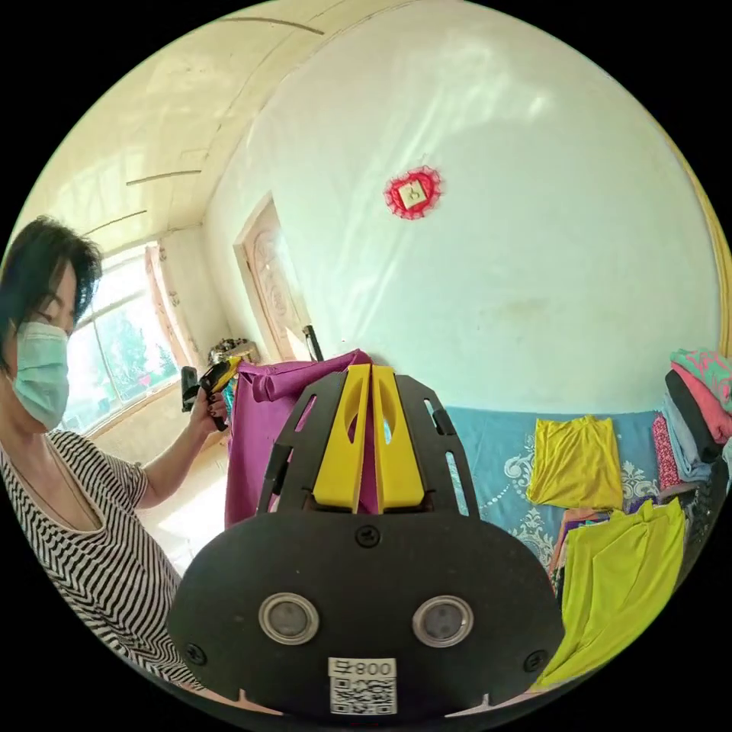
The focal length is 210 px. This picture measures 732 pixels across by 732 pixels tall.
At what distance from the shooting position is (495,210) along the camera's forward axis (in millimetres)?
558

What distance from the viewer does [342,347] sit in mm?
1399

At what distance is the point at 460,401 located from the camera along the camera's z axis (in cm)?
100.3

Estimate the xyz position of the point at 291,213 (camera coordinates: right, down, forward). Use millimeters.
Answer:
(-522, -1069, 1159)

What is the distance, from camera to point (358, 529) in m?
0.046

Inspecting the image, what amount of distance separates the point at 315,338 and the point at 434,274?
1023 millimetres

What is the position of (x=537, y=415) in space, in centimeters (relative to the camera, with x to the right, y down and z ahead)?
(72.3, 19.0, 73.2)

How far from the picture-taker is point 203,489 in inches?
76.90

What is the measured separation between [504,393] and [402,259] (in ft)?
2.483

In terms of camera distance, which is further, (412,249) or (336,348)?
(336,348)

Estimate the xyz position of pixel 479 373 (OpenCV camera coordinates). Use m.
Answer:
(0.499, 0.008, 0.882)

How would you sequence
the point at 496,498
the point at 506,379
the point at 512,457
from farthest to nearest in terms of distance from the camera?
the point at 506,379, the point at 512,457, the point at 496,498

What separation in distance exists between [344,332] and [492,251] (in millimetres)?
943

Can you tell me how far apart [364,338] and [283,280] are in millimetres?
1026

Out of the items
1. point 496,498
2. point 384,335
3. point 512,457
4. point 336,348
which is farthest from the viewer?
point 336,348

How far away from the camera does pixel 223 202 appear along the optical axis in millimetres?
1650

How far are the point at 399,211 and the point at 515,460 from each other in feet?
3.603

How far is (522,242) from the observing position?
55.2cm

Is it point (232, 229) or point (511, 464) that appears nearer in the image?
point (511, 464)

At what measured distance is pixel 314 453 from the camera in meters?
0.070

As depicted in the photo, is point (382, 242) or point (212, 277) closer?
point (382, 242)

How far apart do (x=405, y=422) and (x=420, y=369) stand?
40.61 inches

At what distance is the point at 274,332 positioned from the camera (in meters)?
2.173
